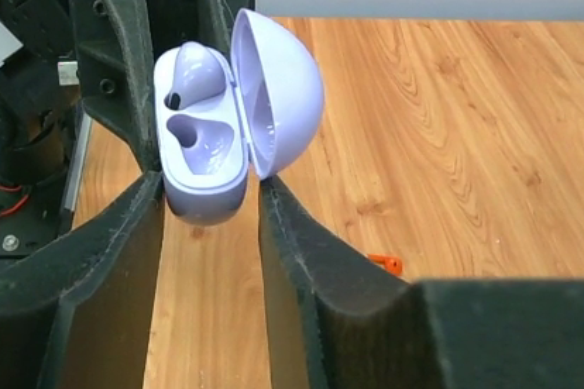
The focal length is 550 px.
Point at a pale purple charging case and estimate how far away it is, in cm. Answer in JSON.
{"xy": [261, 124], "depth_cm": 12.7}
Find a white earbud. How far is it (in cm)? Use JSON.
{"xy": [199, 79], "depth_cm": 13.5}
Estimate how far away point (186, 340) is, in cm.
43.2
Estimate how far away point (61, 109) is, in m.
0.459
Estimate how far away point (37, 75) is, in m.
0.436
